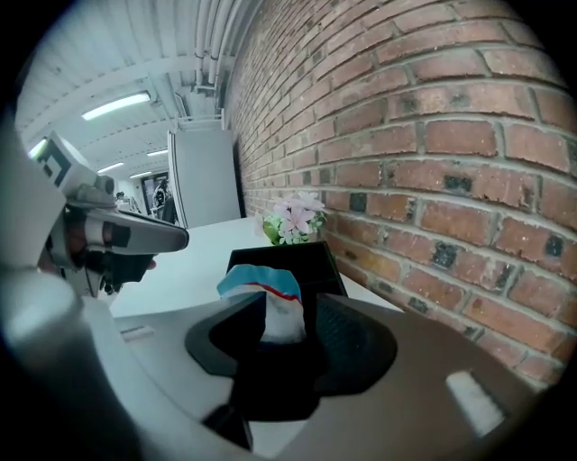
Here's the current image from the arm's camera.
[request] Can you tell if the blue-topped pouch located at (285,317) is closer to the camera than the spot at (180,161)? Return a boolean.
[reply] true
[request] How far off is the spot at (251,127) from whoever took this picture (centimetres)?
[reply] The depth is 69.5 cm.
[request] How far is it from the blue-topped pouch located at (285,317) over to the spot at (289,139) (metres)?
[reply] About 0.485 m, straight-line.
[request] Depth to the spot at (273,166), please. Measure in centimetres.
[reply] Looks like 55.7 cm.
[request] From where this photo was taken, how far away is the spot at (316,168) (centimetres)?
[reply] The camera is 34.0 cm from the spot at (316,168).
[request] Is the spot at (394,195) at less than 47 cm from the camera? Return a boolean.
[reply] true
